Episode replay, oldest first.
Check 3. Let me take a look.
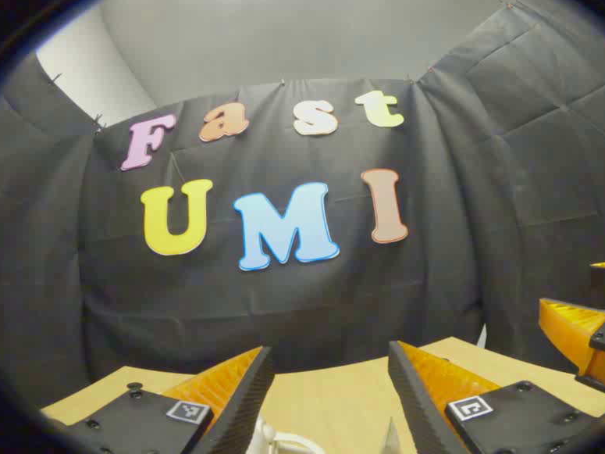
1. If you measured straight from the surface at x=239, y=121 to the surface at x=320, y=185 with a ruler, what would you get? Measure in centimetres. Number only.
34.5
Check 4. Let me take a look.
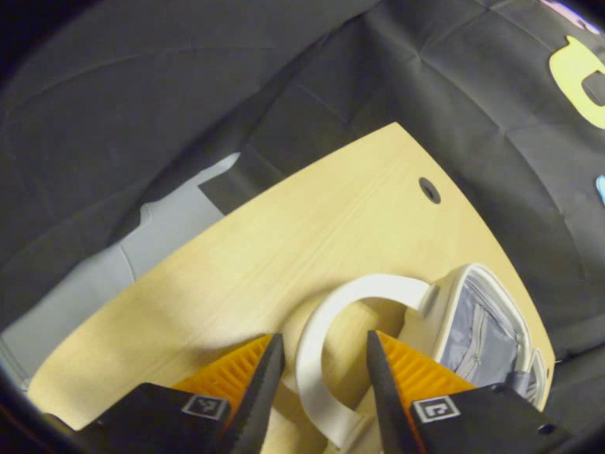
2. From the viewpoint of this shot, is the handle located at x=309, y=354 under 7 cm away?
no
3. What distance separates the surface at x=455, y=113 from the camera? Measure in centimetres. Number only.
59.6
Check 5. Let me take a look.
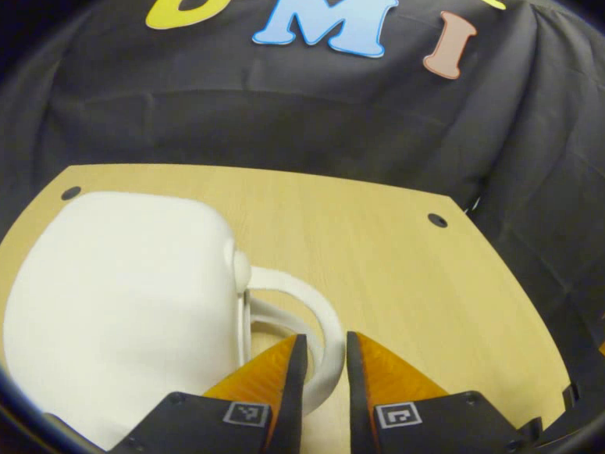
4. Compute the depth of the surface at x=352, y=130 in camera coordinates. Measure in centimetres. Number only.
73.5
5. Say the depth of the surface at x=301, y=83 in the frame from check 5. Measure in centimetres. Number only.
63.6
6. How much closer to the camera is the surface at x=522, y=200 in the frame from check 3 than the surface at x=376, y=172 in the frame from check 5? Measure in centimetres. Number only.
37.6
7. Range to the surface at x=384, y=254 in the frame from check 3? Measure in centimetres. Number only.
62.4
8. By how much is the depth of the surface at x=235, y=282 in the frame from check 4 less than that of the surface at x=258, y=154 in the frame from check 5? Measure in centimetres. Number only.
58.8
